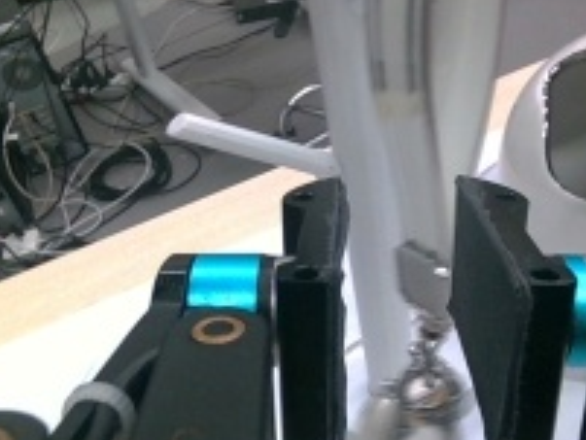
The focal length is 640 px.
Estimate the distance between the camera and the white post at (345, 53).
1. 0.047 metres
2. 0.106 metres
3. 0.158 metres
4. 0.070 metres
3
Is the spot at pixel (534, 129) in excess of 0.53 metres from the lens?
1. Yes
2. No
2
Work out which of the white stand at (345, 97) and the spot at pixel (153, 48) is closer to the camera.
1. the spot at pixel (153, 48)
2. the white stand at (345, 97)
2
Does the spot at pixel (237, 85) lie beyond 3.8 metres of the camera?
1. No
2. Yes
1
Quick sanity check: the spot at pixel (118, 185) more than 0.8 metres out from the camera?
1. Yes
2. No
1
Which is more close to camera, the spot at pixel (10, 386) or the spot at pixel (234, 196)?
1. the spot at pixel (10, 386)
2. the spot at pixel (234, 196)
1
